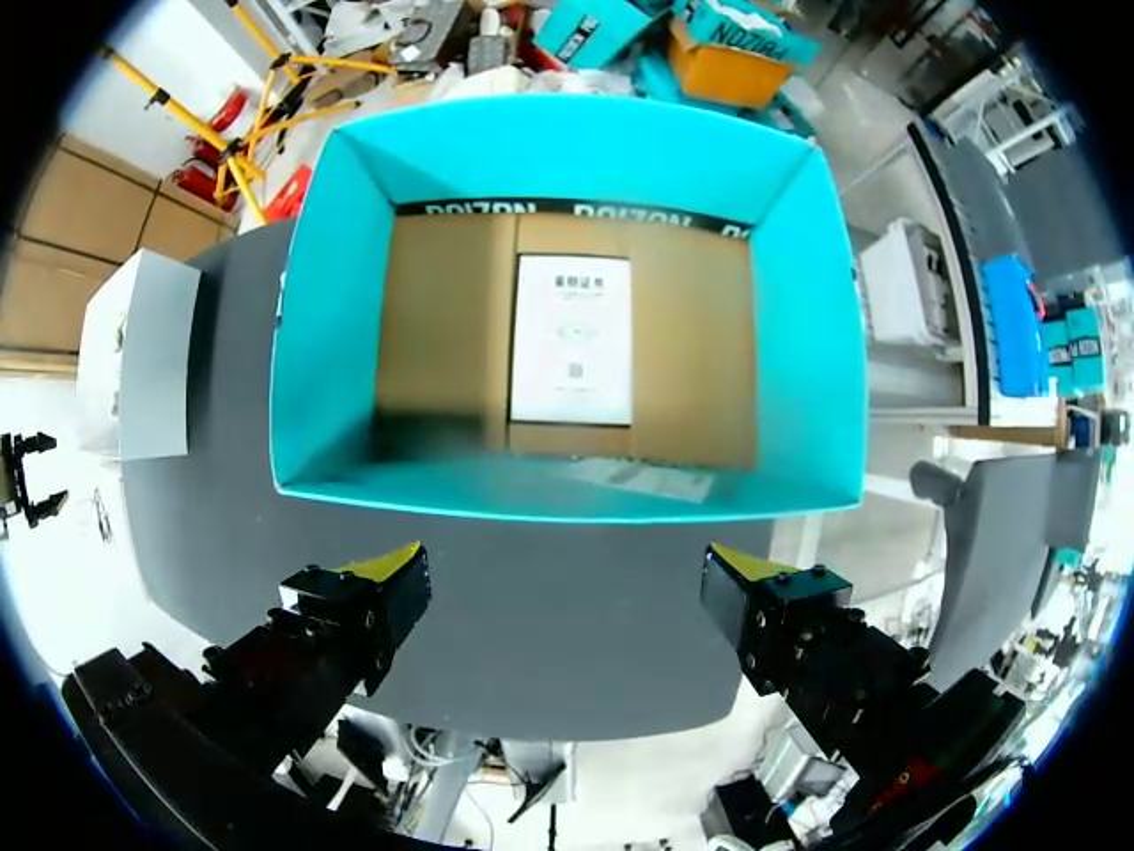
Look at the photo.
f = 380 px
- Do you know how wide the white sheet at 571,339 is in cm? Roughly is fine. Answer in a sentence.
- From the image, the width of the white sheet at 571,339 is estimated at 11 centimetres.
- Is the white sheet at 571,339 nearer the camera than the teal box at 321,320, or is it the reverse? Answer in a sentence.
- Between the white sheet at 571,339 and the teal box at 321,320, the one closer to the camera is the teal box.
